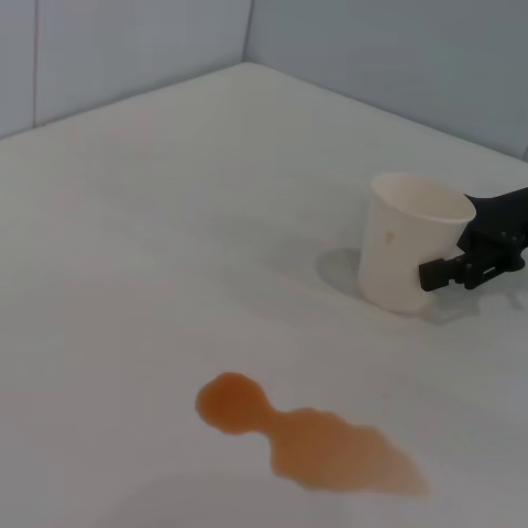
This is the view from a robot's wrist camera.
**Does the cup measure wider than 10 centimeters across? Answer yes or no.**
no

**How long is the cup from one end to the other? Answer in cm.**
~9.8 centimeters

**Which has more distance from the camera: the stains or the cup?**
the cup

